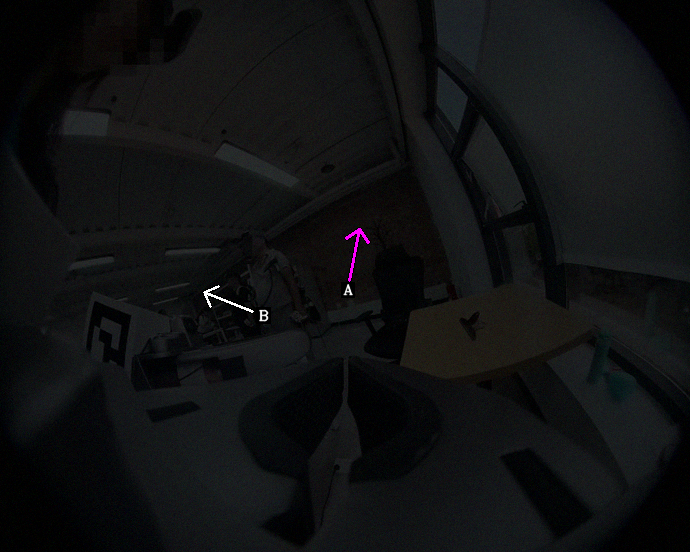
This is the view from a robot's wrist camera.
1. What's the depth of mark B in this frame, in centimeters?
468
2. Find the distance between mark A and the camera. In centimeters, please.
310
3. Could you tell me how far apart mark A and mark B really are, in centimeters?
566
